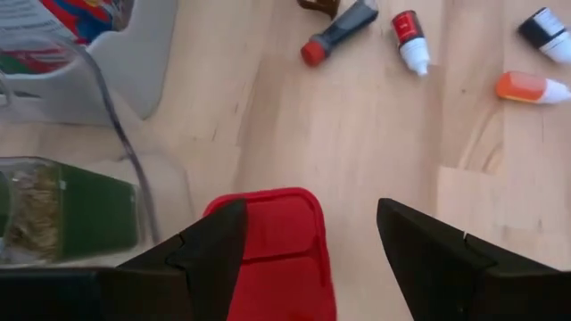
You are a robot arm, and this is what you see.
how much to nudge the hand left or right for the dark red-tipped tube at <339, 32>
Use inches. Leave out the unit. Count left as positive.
-1.0

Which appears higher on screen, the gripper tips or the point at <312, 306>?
The gripper tips

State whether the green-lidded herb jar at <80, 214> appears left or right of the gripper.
left

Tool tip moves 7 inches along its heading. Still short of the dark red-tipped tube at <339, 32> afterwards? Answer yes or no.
No

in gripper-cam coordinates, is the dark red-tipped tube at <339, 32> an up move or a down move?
up

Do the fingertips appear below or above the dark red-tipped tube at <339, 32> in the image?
Below

